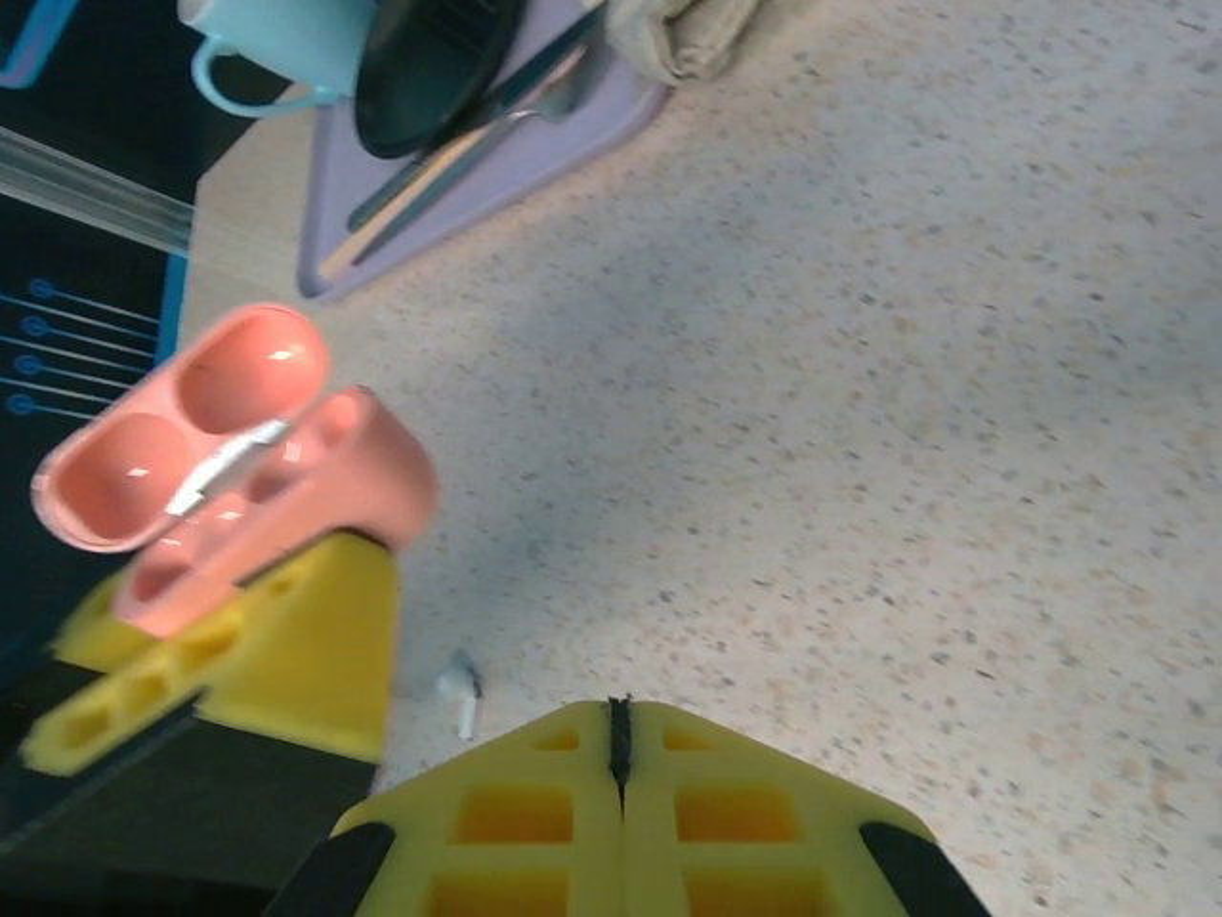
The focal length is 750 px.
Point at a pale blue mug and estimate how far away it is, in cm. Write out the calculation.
Position in the image: (287, 39)
Edge pixels: (193, 59), (359, 59)
Apparent span = 359 - 193 = 166 px
Physical span ≈ 9.7 cm
Distance = focal length · physical span / apparent span = 750 · 9.7 / 166 = 43.8 cm
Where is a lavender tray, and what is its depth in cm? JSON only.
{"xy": [516, 190], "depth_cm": 36.7}
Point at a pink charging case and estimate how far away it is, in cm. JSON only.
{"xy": [287, 486], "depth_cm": 13.1}
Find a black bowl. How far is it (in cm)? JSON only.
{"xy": [430, 67], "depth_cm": 43.4}
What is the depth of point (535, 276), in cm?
35.5
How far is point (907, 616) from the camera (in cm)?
21.6
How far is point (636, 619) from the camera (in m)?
0.28
